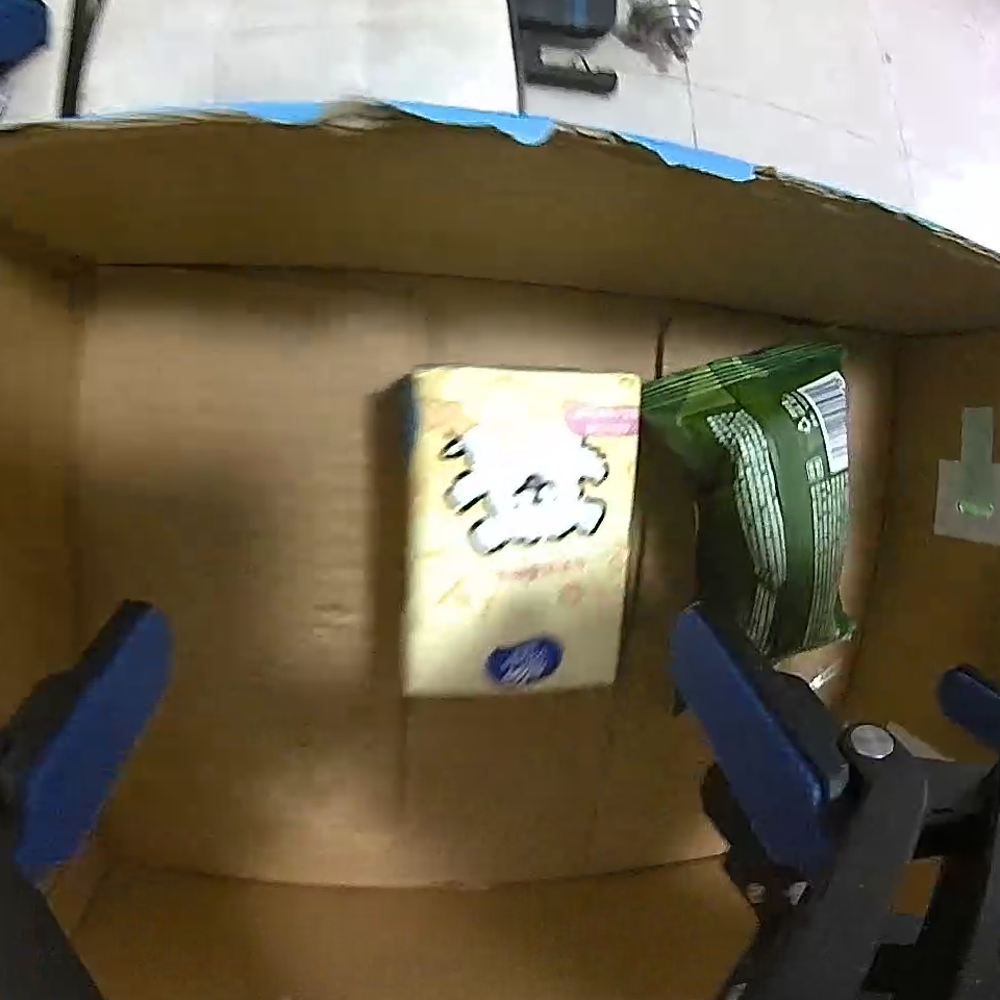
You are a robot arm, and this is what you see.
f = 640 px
Prompt: the depth at the green packet?
1. 171.6 centimetres
2. 36.1 centimetres
3. 16.5 centimetres
4. 78.7 centimetres
Response: 3. 16.5 centimetres

Prompt: Quick one: is the pale yellow tissue pack under 4.5 centimetres wide?
1. No
2. Yes
Response: 1. No

Prompt: what is distance of the pale yellow tissue pack to the camera
1. 16.0 centimetres
2. 26.6 centimetres
Response: 1. 16.0 centimetres

